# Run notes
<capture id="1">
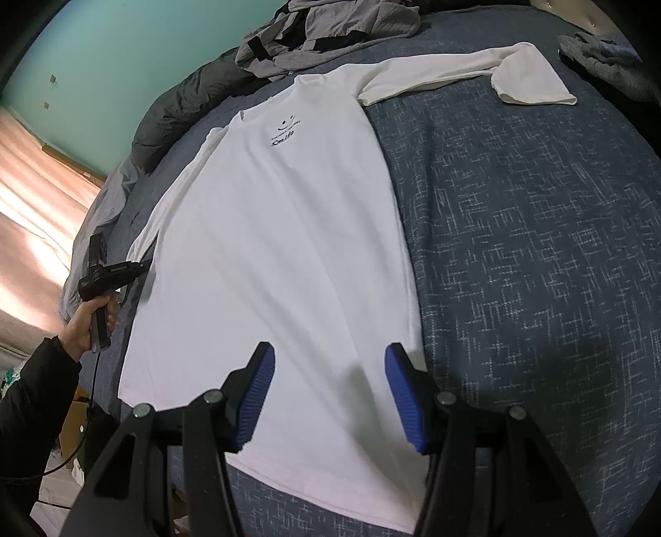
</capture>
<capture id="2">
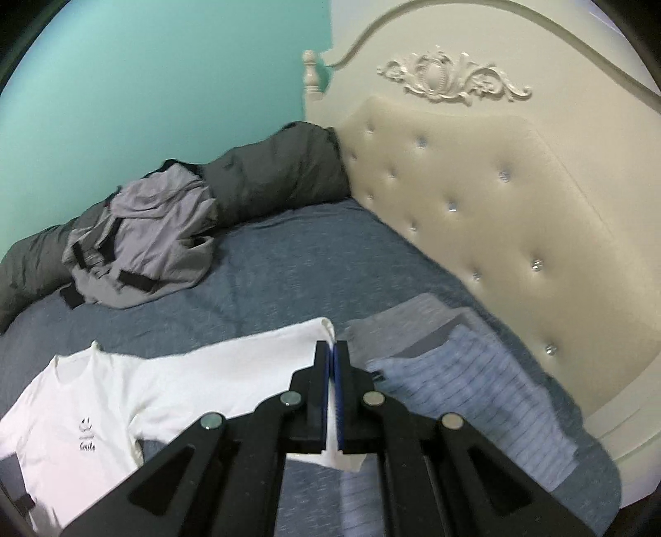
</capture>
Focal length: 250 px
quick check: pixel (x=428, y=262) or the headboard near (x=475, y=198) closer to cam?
The headboard near (x=475, y=198).
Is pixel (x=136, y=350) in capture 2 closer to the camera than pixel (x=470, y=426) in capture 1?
No.
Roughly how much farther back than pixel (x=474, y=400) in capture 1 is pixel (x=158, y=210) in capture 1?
About 39.1 cm.
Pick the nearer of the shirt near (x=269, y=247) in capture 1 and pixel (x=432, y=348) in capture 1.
Pixel (x=432, y=348) in capture 1.
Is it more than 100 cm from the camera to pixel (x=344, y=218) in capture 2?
No.
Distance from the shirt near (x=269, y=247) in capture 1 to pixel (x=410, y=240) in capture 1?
About 14.2 cm.
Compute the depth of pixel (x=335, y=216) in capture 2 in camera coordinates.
About 71.1 cm.
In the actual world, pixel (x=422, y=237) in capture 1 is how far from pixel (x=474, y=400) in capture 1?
About 11.1 cm.
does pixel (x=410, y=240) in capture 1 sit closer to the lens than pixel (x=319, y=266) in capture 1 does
Yes.
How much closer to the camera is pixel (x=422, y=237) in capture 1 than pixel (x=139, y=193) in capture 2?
37.1 cm.
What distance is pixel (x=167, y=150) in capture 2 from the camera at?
About 78.7 cm.
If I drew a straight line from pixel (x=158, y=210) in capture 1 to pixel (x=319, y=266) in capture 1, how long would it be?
About 54.0 cm.
